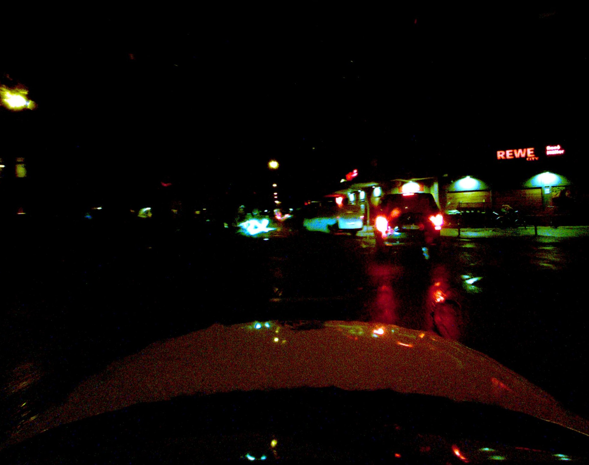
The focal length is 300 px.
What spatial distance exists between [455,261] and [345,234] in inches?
369

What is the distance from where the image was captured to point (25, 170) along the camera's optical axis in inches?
1170

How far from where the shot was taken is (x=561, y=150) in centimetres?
1762

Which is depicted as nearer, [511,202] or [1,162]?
[511,202]

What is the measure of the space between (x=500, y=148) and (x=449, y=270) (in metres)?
16.3

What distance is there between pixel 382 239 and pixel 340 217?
7.92m

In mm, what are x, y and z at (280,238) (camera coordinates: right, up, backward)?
(-638, -266, -15163)

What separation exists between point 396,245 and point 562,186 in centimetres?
1606

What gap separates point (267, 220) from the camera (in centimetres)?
3799

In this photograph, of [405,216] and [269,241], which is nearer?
[405,216]

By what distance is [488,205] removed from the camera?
19119 mm

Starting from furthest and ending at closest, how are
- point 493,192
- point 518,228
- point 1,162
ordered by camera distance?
point 1,162 > point 493,192 > point 518,228

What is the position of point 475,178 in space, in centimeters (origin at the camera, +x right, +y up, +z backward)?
(1193, 348, -1923)

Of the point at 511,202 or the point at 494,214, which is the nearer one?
the point at 511,202

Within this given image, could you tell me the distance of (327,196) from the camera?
39929 millimetres

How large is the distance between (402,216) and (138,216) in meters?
27.6

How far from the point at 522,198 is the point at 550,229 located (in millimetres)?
3624

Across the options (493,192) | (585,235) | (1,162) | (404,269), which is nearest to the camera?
(404,269)

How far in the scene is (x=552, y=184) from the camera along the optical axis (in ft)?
58.3

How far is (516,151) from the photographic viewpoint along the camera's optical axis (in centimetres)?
1667

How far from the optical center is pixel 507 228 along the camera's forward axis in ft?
57.3

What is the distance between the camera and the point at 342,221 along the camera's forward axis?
1695 cm

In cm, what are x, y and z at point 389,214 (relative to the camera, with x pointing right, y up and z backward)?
(291, 55, -900)
